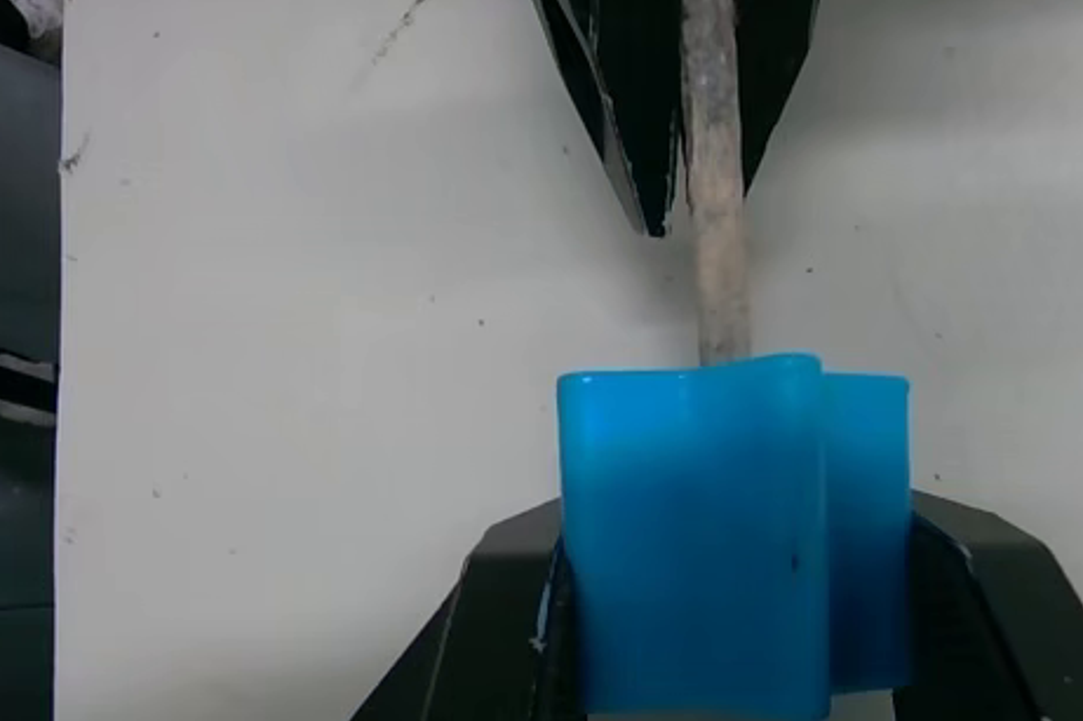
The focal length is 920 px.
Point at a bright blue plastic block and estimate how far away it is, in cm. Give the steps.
Location: (731, 494)
Edges: (731, 366), (739, 713)
Size in pixels = sqrt((739 - 731)^2 + (713 - 366)^2) = 347 px
Real size ≈ 2.8 cm
Depth = focal length * real size / size in pixels = 920 * 2.8 / 347 = 7.4 cm
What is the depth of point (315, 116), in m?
0.114
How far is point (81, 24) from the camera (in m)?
0.115
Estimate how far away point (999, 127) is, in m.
0.118
